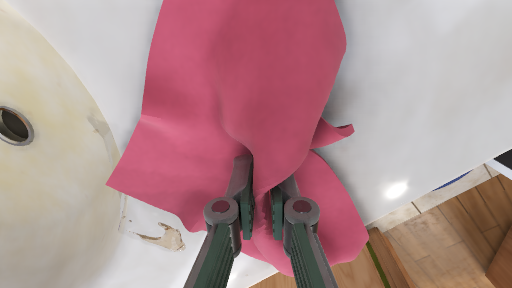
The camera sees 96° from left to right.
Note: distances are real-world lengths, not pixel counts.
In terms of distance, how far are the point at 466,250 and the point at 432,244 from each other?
198 millimetres

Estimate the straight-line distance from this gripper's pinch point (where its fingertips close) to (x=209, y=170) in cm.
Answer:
3.7

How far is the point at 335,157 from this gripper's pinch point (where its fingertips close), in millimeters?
49

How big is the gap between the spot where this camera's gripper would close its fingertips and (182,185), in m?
0.057

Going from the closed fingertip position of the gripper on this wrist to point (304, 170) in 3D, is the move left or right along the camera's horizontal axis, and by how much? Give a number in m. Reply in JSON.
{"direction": "right", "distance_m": 0.026}

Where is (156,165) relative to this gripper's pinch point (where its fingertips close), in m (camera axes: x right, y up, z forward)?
(-0.067, 0.010, 0.014)

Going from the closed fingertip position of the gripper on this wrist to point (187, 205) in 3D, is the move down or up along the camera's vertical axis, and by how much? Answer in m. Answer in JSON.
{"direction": "down", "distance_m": 0.019}

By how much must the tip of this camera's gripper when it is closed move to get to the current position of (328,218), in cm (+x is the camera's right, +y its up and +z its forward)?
(4.6, -2.8, 2.7)

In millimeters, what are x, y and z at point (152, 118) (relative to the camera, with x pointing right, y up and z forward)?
(-54, 13, 122)

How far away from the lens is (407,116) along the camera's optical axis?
0.432 feet

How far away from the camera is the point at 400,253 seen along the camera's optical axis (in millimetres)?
1319

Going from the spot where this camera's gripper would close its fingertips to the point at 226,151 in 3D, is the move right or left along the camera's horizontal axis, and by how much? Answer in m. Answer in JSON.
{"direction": "left", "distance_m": 0.022}

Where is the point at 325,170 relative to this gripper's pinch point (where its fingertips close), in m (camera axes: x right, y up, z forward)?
(0.039, 0.007, 0.009)

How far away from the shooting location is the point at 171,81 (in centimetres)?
12.2

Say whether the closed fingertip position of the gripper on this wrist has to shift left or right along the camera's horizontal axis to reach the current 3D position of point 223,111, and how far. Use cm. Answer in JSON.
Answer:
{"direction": "left", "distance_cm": 2.0}

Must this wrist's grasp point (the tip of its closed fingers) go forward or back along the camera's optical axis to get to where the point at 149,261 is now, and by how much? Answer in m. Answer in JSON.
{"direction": "forward", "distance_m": 0.068}

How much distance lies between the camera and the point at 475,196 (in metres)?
1.121

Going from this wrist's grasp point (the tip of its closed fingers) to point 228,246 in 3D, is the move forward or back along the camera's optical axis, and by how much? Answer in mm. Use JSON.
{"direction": "back", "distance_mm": 42}

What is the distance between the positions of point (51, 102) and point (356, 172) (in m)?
0.326

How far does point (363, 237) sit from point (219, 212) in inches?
4.60
